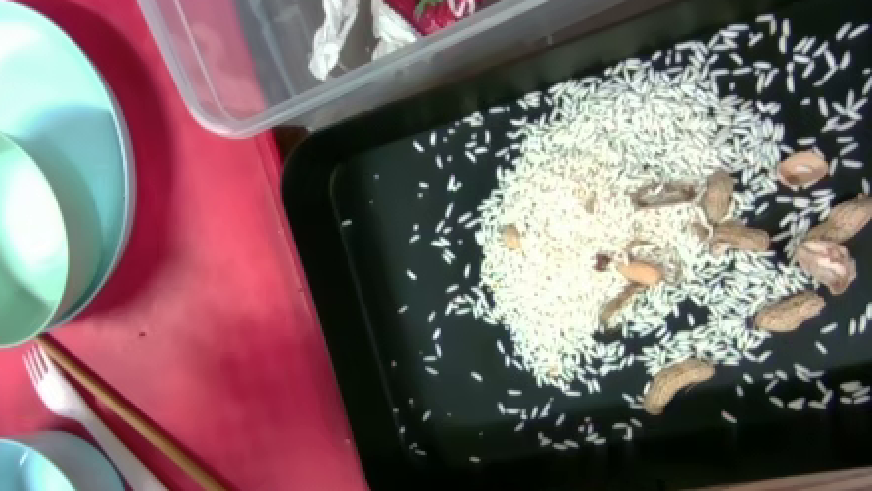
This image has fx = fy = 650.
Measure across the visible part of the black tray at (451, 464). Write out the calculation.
Physical size ~ 19.2 cm
Edges: (622, 24), (680, 488)
Apparent size = sqrt((680 - 622)**2 + (488 - 24)**2) = 468 px
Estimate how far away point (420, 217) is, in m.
0.311
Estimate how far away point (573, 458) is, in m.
0.311
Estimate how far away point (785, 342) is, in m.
0.273
